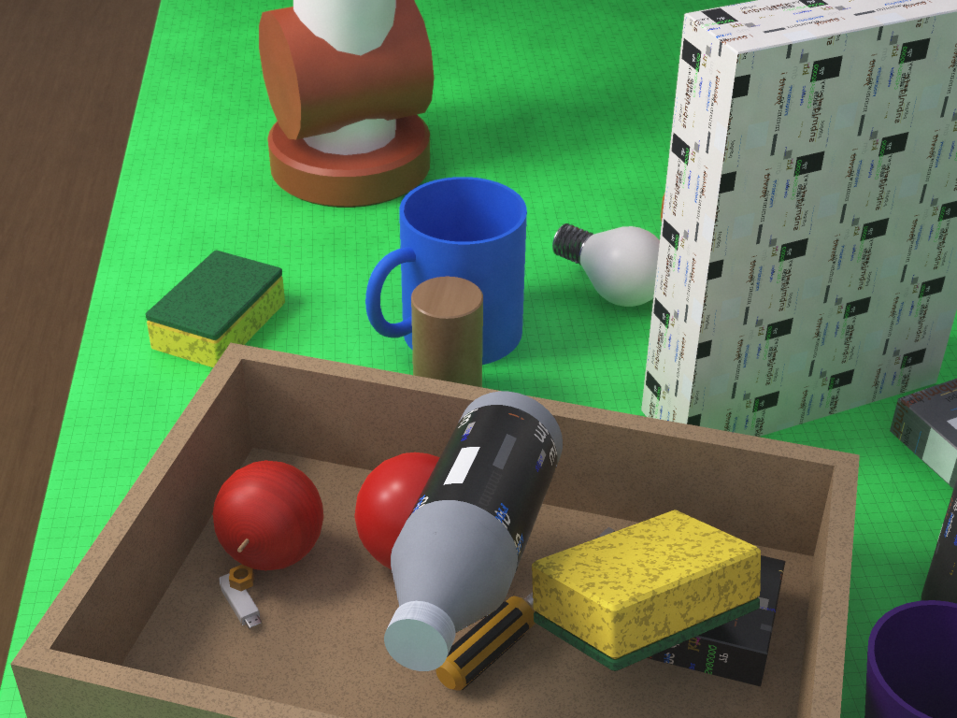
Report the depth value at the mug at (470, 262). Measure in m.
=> 0.893 metres
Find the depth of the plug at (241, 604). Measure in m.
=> 0.760 metres
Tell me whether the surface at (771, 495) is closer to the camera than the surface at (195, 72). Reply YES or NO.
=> YES
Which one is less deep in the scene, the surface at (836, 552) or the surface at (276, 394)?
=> the surface at (836, 552)
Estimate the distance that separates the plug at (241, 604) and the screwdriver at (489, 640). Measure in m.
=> 0.143 metres
